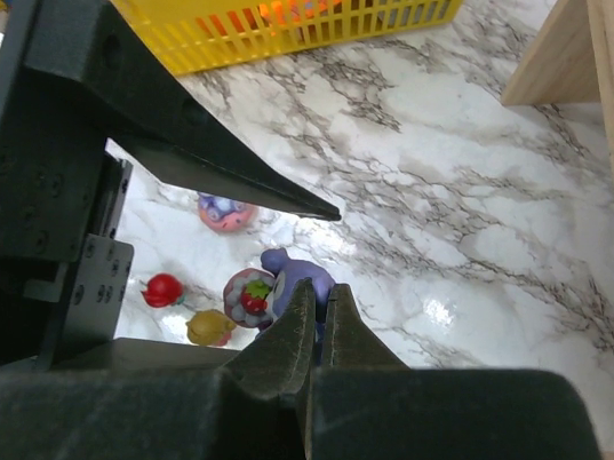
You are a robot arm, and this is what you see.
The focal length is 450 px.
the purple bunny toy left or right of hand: Left
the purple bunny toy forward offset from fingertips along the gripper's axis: 2.6 centimeters
